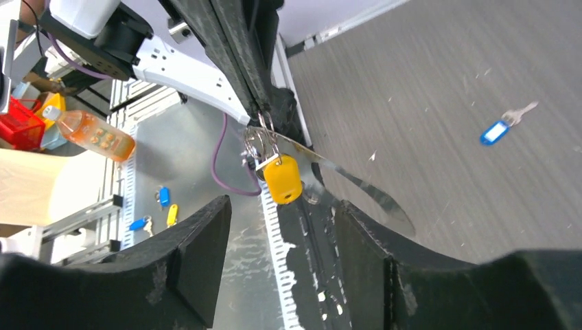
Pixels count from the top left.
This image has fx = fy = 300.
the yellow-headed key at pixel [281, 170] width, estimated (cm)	2.1
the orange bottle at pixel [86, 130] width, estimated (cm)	7.7
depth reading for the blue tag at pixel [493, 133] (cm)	46.6
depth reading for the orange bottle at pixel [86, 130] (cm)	67.6
